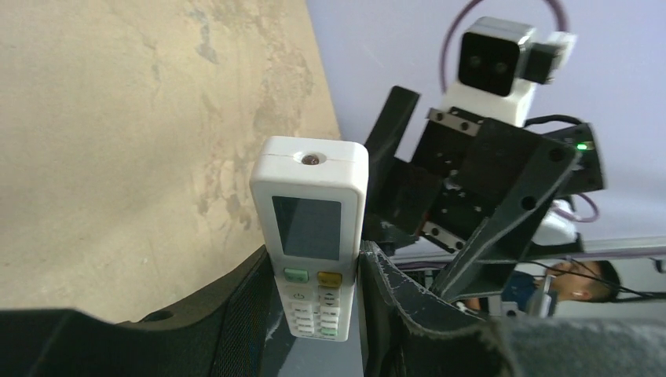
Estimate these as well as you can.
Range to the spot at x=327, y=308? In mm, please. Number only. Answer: 157
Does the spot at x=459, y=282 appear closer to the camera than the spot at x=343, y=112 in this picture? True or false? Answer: true
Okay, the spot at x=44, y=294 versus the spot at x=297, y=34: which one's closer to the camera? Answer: spot at x=44, y=294
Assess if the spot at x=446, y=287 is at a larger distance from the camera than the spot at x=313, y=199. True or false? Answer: true
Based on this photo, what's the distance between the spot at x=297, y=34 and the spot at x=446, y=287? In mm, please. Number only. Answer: 545
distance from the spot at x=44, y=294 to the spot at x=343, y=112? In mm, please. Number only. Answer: 638
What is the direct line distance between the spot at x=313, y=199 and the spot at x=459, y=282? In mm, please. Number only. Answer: 116
